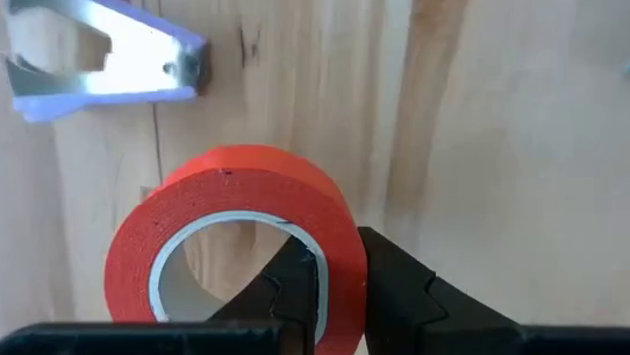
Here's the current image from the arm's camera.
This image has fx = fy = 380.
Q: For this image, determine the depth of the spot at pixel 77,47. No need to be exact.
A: The spot at pixel 77,47 sits about 13cm away.
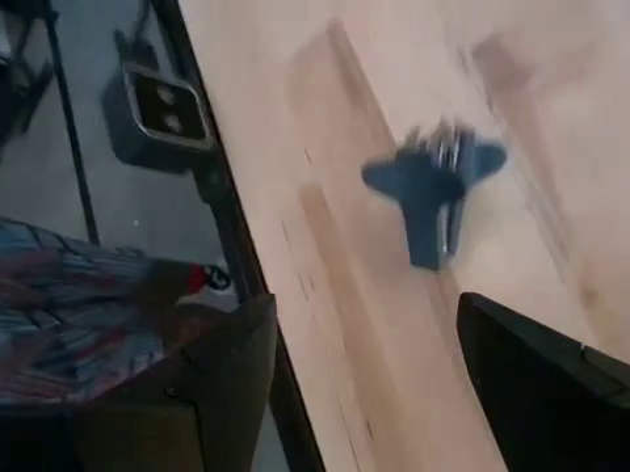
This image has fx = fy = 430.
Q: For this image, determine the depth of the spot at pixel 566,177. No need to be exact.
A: The spot at pixel 566,177 sits about 15cm away.
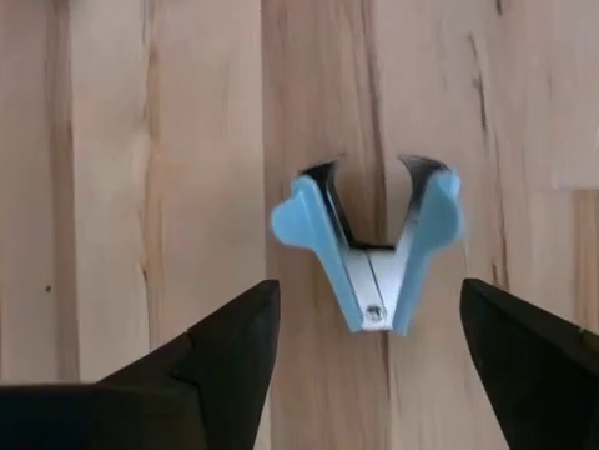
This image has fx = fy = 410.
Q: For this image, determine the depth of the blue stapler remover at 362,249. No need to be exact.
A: The blue stapler remover at 362,249 sits about 13cm away.
